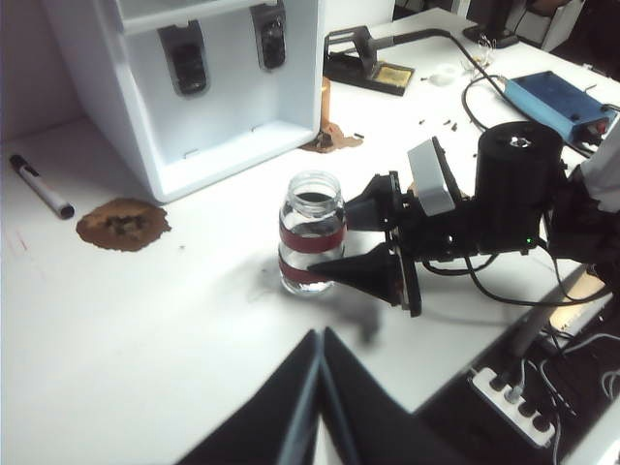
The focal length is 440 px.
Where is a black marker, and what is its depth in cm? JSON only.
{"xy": [39, 183], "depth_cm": 55.1}
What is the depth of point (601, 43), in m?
2.081
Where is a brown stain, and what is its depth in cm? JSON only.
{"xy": [120, 222], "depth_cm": 52.4}
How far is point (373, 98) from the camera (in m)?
0.727
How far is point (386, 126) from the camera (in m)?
0.673
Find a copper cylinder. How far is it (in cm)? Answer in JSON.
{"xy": [325, 102], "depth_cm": 64.9}
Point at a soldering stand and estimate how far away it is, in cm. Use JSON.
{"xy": [368, 68], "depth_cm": 76.0}
